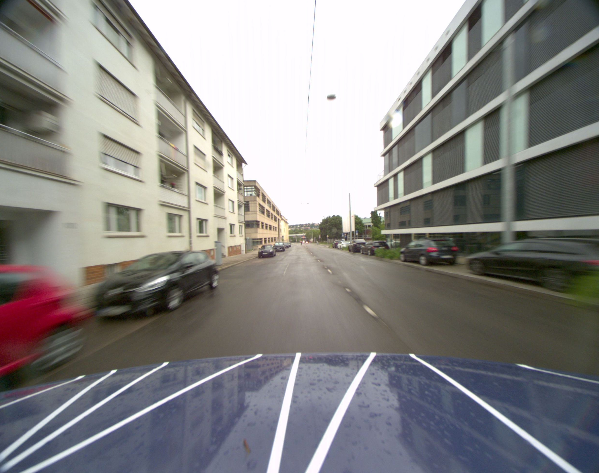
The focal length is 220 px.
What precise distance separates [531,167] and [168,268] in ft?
56.4

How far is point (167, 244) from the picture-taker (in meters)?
13.0

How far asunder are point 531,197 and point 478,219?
3416mm

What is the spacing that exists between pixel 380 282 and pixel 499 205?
10.5m

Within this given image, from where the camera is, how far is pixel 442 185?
17928 mm

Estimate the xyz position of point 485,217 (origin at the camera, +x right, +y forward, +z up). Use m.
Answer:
(11.68, 14.00, 1.16)

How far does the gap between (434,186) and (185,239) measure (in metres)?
20.1

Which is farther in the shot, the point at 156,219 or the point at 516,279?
the point at 156,219

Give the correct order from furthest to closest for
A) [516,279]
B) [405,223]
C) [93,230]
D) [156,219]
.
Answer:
[405,223] > [156,219] > [93,230] > [516,279]

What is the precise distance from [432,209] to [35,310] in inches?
912

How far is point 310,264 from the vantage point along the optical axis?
613 inches

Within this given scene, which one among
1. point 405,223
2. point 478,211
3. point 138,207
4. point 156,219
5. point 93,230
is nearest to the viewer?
point 93,230

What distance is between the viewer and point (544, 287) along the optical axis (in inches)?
266

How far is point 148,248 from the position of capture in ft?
37.2

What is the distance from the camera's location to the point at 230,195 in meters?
25.2

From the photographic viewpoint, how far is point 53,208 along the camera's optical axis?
7.00 m

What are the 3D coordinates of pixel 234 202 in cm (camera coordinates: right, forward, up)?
(-789, 2670, 407)

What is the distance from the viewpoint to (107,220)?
30.3 ft

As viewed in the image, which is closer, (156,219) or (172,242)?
(156,219)

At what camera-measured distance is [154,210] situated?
468 inches

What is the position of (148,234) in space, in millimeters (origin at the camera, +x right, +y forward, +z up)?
(-7804, 11390, 76)

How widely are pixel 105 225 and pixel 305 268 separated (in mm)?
9750

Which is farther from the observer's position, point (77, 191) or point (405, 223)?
point (405, 223)
